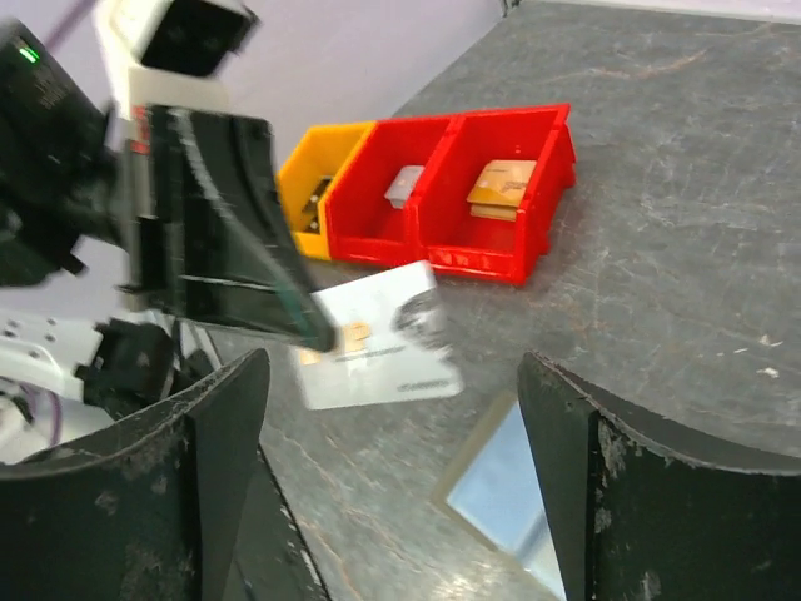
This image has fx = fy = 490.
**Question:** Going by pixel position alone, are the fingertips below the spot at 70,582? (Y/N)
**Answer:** N.

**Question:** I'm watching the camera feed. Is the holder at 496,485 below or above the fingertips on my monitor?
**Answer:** Below.

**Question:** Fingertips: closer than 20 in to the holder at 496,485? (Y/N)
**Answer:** Y.

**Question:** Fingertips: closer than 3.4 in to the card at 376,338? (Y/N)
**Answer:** Y.

